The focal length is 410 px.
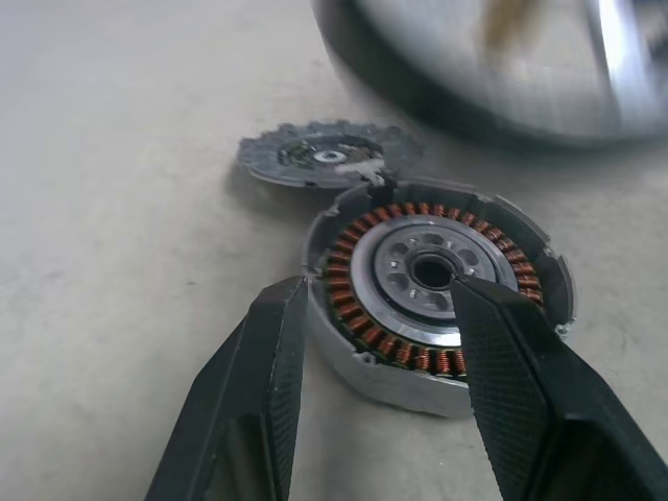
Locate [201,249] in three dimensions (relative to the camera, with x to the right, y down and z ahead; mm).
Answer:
(-55, -1, 170)

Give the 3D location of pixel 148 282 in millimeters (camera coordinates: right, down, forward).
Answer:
(-72, 12, 159)

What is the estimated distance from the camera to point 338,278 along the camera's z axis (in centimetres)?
13.4

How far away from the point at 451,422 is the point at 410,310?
3.5 cm

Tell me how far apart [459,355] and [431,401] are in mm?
16

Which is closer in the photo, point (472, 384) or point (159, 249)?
point (472, 384)

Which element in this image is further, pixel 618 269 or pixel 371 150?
pixel 371 150

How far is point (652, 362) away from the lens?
13.2 cm

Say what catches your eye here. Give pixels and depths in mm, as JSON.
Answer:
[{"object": "lid", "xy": [313, 156], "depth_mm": 190}]

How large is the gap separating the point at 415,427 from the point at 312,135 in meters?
0.14

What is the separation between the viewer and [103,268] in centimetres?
16.5

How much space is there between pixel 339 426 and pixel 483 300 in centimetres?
6.2

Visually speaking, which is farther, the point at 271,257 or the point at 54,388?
the point at 271,257

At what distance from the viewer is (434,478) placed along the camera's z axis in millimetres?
110

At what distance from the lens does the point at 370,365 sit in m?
0.12

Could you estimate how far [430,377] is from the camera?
0.378 feet

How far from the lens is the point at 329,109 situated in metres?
0.24

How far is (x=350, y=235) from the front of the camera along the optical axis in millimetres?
152
